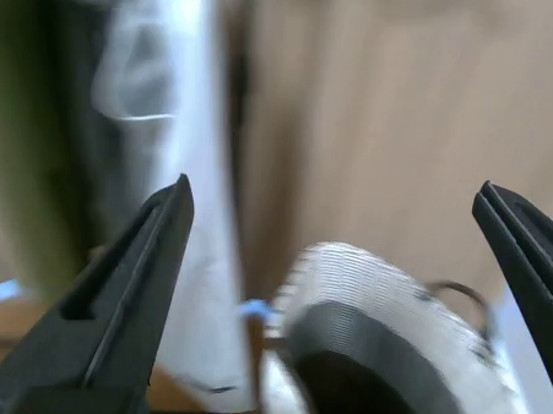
Please compute the straight-line distance between the surface at x=356, y=310 and the surface at x=545, y=113. (in centimeters) 57.2 centimeters.
Give me the range from the camera to the surface at x=545, y=113. (in centimeters) 78.2 centimeters.
From this vantage point, how far off is the surface at x=494, y=403? (in centimeters) 60.4 centimeters.
